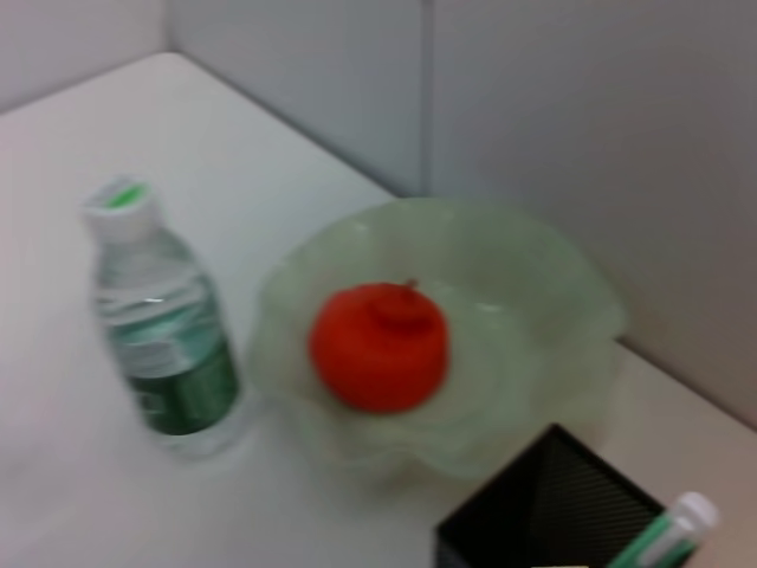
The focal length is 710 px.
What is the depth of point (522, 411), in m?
0.433
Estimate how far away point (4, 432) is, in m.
0.446
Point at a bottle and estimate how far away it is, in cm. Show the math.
Location: (161, 330)
Edges: (105, 341), (215, 292)
Size in pixels = sqrt((215 - 105)^2 + (341 - 292)^2) = 120 px
Physical size: about 5.8 cm
Depth = focal length * physical size / size in pixels = 710 * 5.8 / 120 = 34.3 cm
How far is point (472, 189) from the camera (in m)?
0.520
